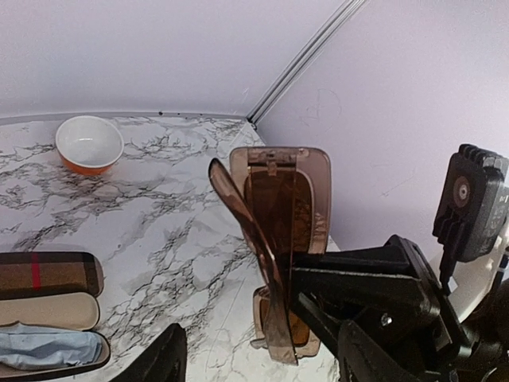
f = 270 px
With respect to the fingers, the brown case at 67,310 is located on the left.
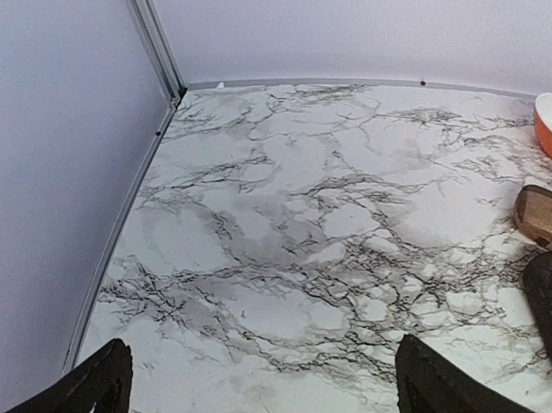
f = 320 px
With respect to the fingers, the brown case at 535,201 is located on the right.
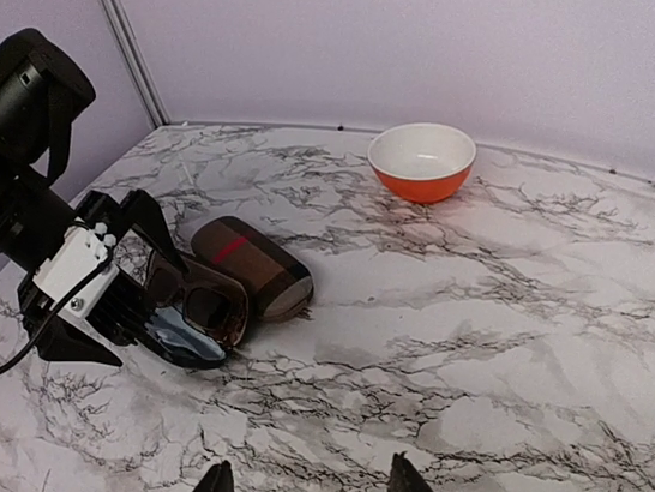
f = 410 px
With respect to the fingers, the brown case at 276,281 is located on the left.
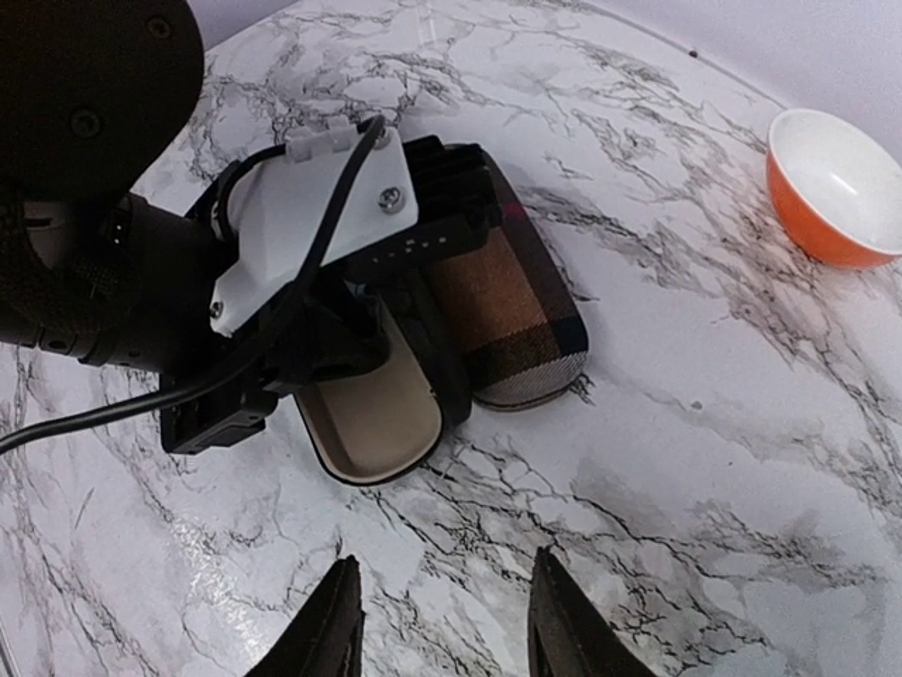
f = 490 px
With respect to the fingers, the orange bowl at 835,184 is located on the right.
